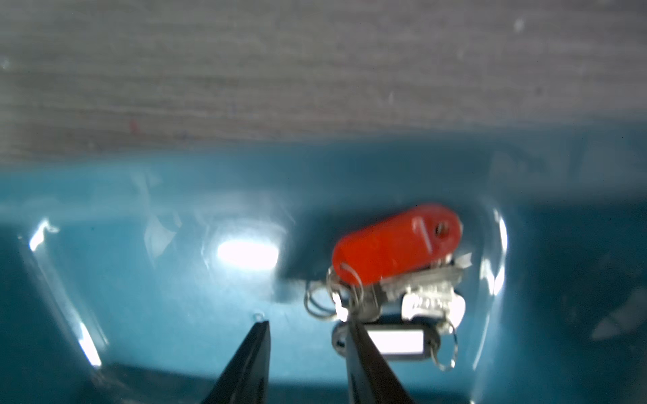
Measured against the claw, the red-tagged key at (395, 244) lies right.
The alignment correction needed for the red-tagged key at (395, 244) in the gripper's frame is 3.0 centimetres to the right and 3.6 centimetres up.
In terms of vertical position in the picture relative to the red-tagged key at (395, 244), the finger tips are further down.
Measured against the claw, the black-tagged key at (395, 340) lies right.
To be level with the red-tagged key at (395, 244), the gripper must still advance 0.8 centimetres.
